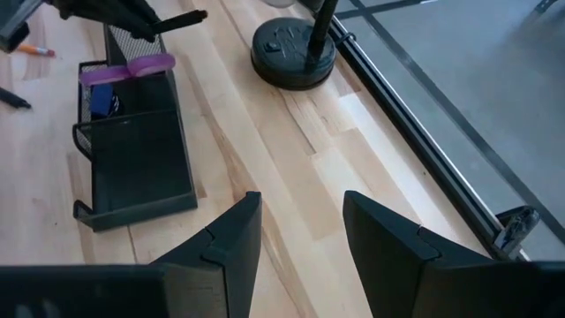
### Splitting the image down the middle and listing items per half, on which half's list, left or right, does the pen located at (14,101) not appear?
Right

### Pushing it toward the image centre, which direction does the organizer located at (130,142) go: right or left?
Right

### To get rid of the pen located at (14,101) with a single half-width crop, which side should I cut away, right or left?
Left

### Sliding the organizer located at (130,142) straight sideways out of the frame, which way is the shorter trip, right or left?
Left

